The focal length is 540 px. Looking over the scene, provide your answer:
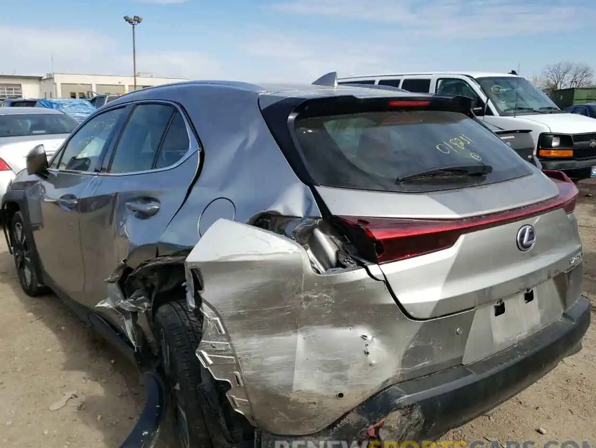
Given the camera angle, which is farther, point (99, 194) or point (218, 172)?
point (99, 194)

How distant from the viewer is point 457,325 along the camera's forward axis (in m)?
2.06

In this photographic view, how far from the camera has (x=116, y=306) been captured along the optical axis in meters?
2.80

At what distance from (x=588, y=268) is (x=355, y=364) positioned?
4333 millimetres

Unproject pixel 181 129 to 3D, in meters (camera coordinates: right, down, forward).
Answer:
(-0.59, -0.48, 2.73)

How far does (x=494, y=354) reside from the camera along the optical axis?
2215 millimetres

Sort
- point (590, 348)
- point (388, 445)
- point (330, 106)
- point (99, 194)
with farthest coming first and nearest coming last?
point (590, 348), point (99, 194), point (330, 106), point (388, 445)

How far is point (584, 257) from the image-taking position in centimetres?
571

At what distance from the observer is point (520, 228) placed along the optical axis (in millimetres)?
2253

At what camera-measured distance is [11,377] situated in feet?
11.4

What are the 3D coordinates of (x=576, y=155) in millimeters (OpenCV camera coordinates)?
(4480, -1102, 8805)

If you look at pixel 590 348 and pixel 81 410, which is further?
pixel 590 348

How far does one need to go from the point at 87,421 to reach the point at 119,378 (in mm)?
462

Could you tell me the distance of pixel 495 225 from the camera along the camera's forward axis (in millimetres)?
2158

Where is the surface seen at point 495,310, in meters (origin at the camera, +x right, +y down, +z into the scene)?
(0.80, 0.35, 2.20)

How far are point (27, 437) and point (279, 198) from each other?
6.59ft

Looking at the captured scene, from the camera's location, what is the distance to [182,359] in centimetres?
231

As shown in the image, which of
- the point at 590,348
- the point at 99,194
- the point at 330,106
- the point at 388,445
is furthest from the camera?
the point at 590,348

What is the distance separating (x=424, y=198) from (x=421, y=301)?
0.40 metres

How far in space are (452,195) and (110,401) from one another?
2.33 metres

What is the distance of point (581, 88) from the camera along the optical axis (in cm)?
2873

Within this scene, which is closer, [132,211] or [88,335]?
[132,211]

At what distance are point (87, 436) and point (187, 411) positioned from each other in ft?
2.98
